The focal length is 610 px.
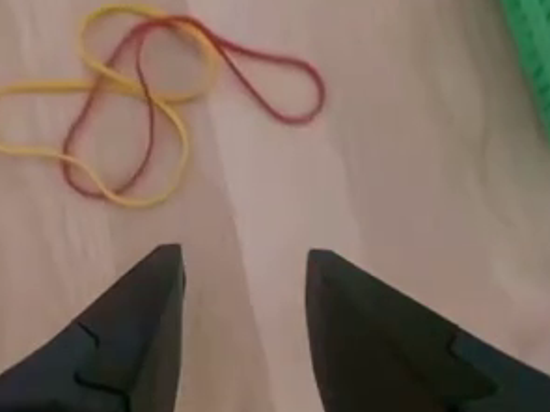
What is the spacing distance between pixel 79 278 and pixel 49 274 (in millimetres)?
11

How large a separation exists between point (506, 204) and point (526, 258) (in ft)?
0.072

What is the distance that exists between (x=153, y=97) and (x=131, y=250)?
0.061 meters

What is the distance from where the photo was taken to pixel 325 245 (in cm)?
23.9

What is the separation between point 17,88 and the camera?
0.229m

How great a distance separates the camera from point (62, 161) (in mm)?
229

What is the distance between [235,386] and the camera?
22.6 centimetres

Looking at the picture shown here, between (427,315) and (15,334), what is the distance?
0.591ft

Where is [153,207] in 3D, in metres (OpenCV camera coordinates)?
(-0.047, 0.001, 0.231)

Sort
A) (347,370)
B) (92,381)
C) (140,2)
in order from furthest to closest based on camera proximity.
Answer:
(140,2), (347,370), (92,381)

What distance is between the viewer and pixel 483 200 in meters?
0.251

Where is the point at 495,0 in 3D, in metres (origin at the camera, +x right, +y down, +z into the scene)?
(0.092, -0.087, 0.265)

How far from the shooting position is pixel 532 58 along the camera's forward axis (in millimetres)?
250

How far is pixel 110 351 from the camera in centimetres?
6.6

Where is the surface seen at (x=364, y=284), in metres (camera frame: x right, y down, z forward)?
(0.013, 0.011, 0.093)

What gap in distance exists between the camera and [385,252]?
0.242 m

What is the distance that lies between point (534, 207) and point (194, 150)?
13.5cm

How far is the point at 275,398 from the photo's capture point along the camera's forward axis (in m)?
0.228

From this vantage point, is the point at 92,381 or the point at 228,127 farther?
the point at 228,127

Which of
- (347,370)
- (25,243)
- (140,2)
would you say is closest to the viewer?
(347,370)

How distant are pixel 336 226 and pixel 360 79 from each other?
6.2cm

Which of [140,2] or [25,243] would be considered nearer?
[25,243]
